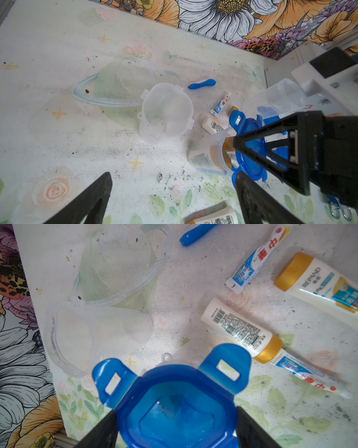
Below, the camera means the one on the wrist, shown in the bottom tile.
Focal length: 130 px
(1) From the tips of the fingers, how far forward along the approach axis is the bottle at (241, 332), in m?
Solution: about 0.110 m
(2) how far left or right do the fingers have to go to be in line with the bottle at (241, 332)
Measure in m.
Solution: right: 0.097 m
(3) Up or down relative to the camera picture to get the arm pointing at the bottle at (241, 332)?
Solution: up
